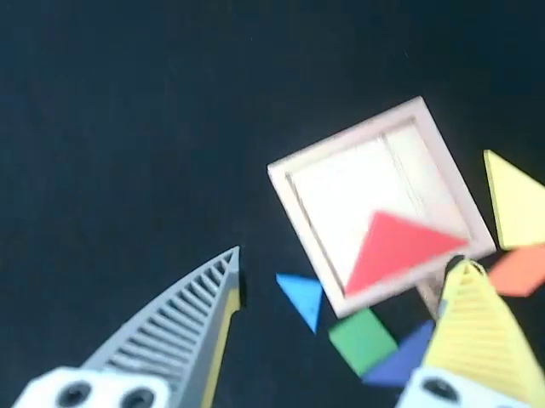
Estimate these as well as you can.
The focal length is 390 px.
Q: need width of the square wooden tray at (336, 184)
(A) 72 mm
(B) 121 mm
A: (B)
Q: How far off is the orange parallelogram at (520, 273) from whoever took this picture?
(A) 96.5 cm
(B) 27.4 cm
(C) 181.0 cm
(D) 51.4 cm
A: (B)
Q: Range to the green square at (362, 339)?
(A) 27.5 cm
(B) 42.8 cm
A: (A)
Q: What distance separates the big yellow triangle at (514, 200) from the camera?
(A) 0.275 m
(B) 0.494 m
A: (A)
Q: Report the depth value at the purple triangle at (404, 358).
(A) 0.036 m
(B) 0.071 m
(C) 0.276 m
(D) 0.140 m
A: (C)
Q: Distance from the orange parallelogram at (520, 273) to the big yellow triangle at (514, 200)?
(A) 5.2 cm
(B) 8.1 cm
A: (A)
